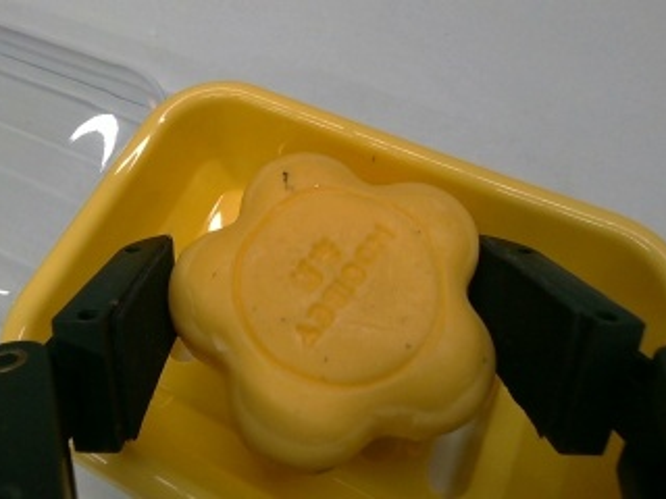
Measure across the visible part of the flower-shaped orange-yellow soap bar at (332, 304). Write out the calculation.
Actual size ≈ 5.6 cm
Endpoints: (289, 157), (373, 438)
Size in the image = √((373 - 289)² + (438 - 157)²) = 293 px
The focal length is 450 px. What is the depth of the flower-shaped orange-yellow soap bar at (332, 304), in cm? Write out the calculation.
Distance from the camera = focal length · actual size / size in the image = 450 · 5.6 / 293 = 8.6 cm
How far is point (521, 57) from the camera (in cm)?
16.1
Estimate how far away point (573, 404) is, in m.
0.067
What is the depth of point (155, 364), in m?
0.077
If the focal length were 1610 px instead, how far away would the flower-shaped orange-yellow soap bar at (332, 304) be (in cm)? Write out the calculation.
Distance from the camera = focal length · actual size / size in the image = 1610 · 5.6 / 293 = 30.8 cm
